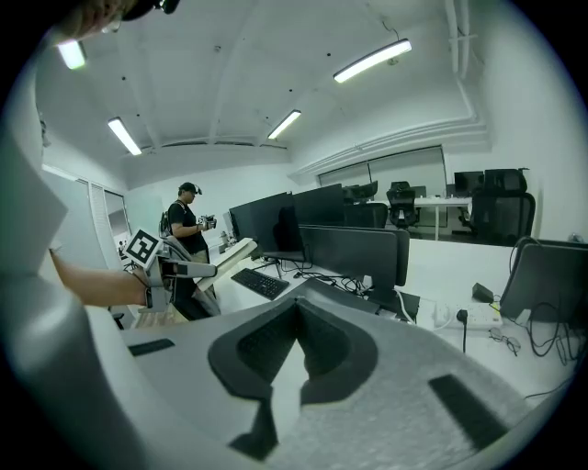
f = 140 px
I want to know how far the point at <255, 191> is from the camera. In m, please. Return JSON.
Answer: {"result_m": 4.20}
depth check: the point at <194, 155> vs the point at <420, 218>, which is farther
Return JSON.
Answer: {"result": "point at <194, 155>"}
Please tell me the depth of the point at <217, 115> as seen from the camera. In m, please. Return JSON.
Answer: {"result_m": 2.32}
